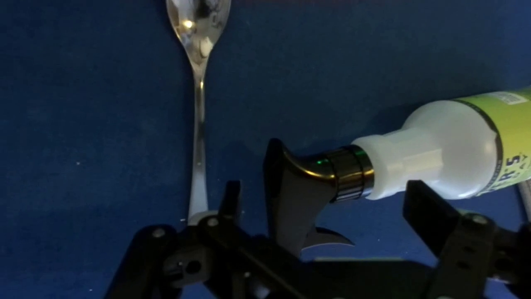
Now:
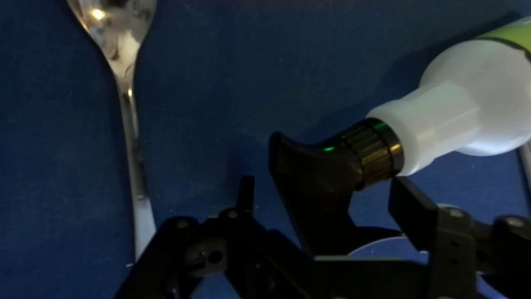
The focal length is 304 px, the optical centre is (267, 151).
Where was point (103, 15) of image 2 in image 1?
[192, 24]
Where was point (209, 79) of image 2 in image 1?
[258, 79]
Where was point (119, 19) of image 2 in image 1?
[202, 28]
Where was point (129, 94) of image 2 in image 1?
[201, 87]
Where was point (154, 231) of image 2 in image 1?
[205, 194]
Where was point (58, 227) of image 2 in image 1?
[136, 181]
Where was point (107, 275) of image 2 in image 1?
hidden
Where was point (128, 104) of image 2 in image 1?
[199, 95]
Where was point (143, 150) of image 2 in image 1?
[204, 128]
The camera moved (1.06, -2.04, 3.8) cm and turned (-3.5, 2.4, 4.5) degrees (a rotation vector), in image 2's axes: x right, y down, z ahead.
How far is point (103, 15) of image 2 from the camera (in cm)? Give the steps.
In image 1: (192, 24)
Lens distortion: small
With the camera's turn undone = (192, 24) rotated by (3.5, -2.4, -4.5) degrees = (165, 7)
Parallax in x = 165 − 103 = 62 px
Pixels from centre = 165 − 267 = -102 px
Depth = (focal length × move right − pixels from centre × move ahead) / parallax = (304 × 1.06 − (-102) × 3.8) / 62 = (322.24 − (-387.6)) / 62 = 709.84 / 62 = 11.4 cm
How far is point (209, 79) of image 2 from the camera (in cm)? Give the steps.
In image 1: (258, 79)
Lens distortion: small
With the camera's turn undone = (258, 79) rotated by (3.5, -2.4, -4.5) degrees = (239, 60)
Parallax in x = 239 − 209 = 30 px
Pixels from centre = 239 − 267 = -28 px
Depth = (focal length × move right − pixels from centre × move ahead) / parallax = (304 × 1.06 − (-28) × 3.8) / 30 = (322.24 − (-106.4)) / 30 = 428.64 / 30 = 14.3 cm
